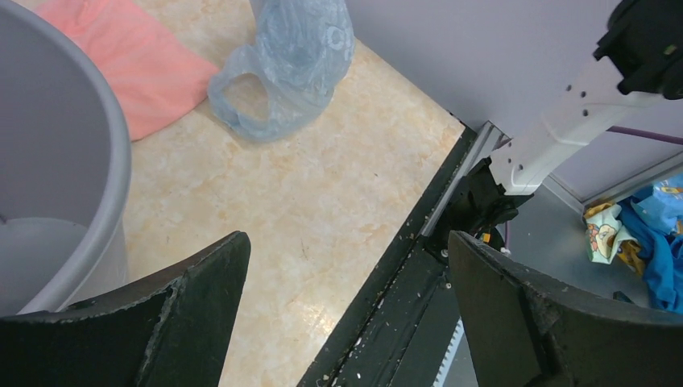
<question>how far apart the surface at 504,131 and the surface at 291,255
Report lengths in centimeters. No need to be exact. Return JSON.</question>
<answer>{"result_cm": 60}</answer>
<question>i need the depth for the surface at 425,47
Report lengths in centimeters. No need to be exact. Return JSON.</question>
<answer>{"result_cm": 78}</answer>
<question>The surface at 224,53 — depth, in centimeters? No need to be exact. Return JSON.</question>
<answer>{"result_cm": 61}</answer>
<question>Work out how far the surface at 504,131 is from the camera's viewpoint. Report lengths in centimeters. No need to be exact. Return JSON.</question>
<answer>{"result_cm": 80}</answer>
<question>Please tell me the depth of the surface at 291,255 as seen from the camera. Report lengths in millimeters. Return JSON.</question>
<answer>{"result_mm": 475}</answer>
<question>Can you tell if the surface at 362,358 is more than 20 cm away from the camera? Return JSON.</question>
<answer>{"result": true}</answer>
